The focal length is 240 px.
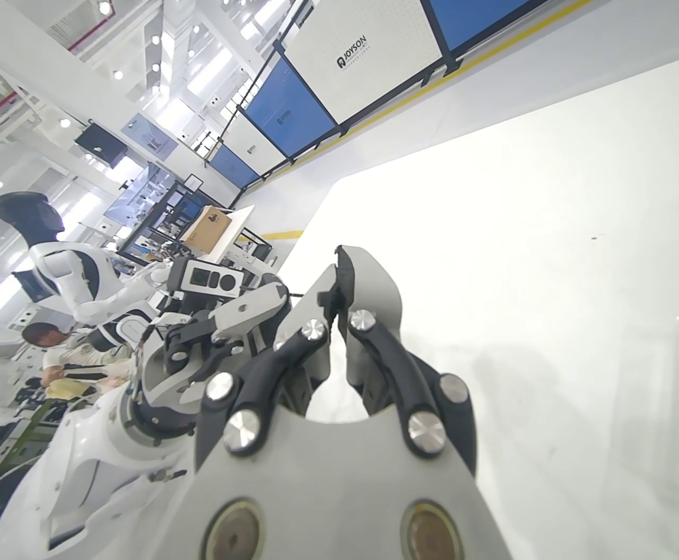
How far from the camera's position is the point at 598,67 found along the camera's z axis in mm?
1135

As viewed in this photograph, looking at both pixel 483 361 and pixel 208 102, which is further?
pixel 208 102

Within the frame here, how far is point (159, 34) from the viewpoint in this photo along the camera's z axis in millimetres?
3816

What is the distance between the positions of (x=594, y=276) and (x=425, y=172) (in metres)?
0.300

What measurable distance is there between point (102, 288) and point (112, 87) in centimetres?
447.2

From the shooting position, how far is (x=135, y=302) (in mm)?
1113

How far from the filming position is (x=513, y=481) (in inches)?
6.77

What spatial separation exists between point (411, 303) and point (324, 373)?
23.2 centimetres

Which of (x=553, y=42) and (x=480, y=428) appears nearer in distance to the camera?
(x=480, y=428)

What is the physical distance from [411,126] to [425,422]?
2353 mm

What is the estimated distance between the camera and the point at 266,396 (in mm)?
68

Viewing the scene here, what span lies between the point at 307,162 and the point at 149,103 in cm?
328.1

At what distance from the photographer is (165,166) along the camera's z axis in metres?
4.100

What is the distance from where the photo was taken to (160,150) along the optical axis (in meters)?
4.037

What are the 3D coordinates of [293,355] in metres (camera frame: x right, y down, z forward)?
(-0.021, 0.031, 0.080)

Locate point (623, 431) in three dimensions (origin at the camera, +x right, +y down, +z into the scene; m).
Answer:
(0.174, 0.109, 0.152)

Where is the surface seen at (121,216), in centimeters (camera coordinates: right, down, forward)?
(-388.3, -77.7, 392.7)

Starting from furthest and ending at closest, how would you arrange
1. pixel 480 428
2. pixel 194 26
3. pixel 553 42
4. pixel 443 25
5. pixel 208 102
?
pixel 208 102
pixel 194 26
pixel 443 25
pixel 553 42
pixel 480 428

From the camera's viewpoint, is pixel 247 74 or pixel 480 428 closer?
pixel 480 428

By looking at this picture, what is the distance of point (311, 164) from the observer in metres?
3.319

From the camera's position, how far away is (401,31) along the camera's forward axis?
194.7 cm

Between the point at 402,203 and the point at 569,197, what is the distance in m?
0.232

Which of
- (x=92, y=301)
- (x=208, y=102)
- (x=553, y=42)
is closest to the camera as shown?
(x=92, y=301)
